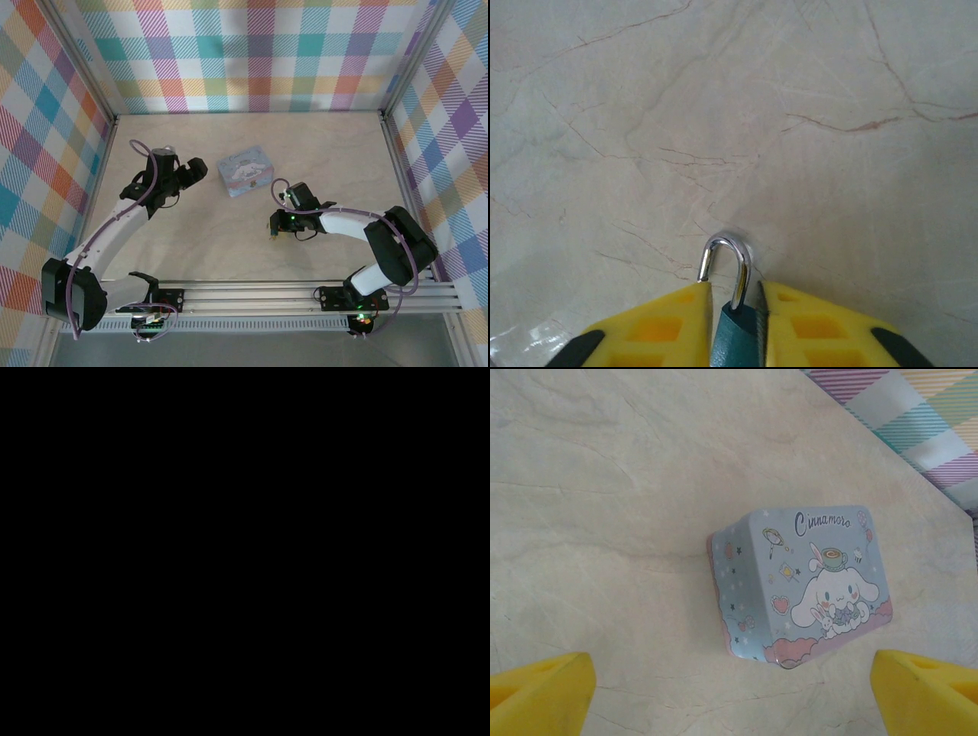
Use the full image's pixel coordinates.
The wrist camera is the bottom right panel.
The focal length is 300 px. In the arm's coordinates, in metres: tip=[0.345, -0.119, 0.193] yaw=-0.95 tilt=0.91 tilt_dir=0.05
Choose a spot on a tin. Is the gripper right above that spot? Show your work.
Tin: at (802, 582)
Spot straight below the gripper: (604, 649)
Offset right in the image ≈ 0.137 m
Offset up in the image ≈ 0.054 m
Image right, in the arm's axes = (cos(yaw), sin(yaw)) = (cos(-0.95), sin(-0.95)) = (0.582, -0.813)
Image up, in the arm's axes = (-sin(yaw), cos(yaw)) = (0.813, 0.582)
Move = offset right × image right + offset up × image up = 0.137 × (0.582, -0.813) + 0.054 × (0.813, 0.582) = (0.124, -0.080) m
New position = tip + move = (0.345, -0.119) + (0.124, -0.080) = (0.469, -0.199) m
Length of the move = √(0.124² + (-0.080)²) = 0.148 m
Lined up (within 0.02 m)? 0.148 ≥ 0.02, so no
